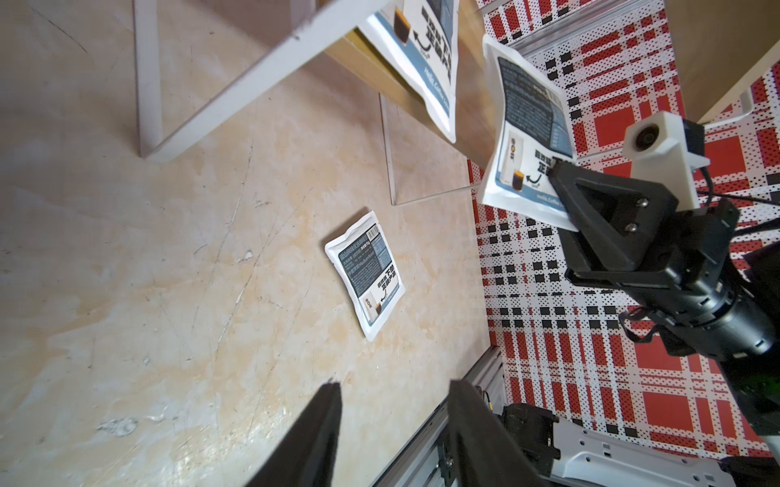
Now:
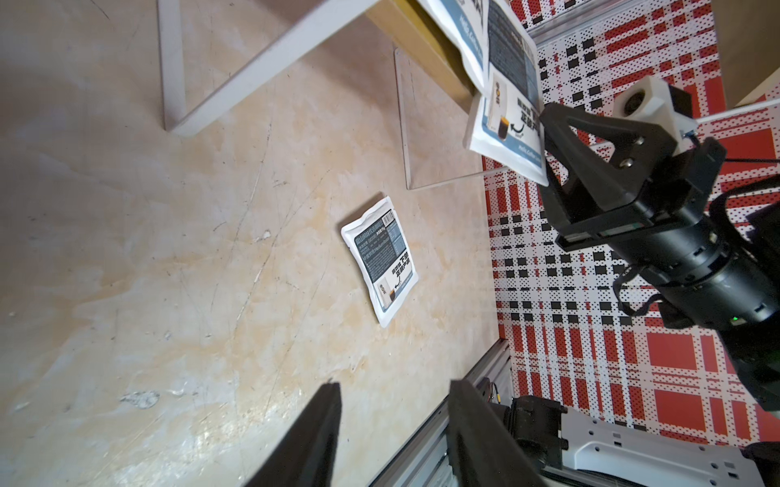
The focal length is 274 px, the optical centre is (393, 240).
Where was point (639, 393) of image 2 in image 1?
[628, 396]
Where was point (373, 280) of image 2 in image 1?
[358, 295]
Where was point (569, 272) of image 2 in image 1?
[556, 277]
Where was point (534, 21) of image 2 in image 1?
[514, 36]
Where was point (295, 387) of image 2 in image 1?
[279, 406]
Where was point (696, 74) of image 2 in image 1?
[668, 85]
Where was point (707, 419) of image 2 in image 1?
[694, 419]
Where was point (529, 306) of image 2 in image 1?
[519, 312]
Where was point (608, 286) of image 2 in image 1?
[594, 291]
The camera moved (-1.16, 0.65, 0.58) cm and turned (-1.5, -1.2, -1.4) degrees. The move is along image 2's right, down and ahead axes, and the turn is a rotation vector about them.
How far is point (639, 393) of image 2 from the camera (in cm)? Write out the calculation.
Same point in image 1: (628, 396)
Lens distortion: small, but non-square pixels can throw off triangulation
Depth ≈ 60.2 cm
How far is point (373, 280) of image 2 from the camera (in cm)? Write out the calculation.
Same point in image 1: (358, 295)
Lens distortion: small
With the camera's turn undone = (358, 295) rotated by (1.5, 1.2, 1.4) degrees = (363, 287)
Disparity in x = 363 − 373 = -10 px
Pixels from centre = 363 − 393 = -30 px
Depth = (focal length × move right − pixels from centre × move ahead) / disparity = (274 × (-1.16) − (-30) × 0.58) / (-10) = (-317.84 − (-17.4)) / (-10) = -300.44 / (-10) = 30.0 cm
